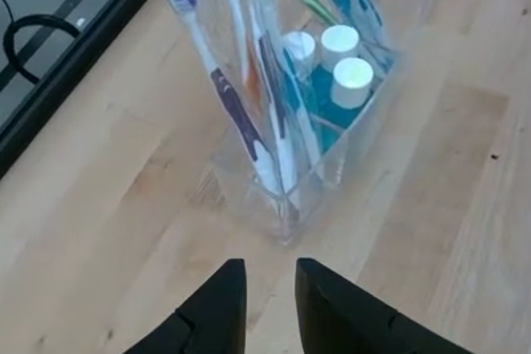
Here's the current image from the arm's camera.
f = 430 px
For the fingertips to be even with the white cap seen at x=352, y=69, the arm must advance 16.0 centimetres.
For the fingertips to be even with the toothbrush seen at x=187, y=3, the arm must advance 14.5 centimetres.
Depth aside, aligning with the toothbrush seen at x=187, y=3 needs a move of 3.1 centimetres to the left and 7.4 centimetres up.
To line the gripper up with the white cap seen at x=352, y=69, it should move 6.1 centimetres to the right and 4.1 centimetres up.
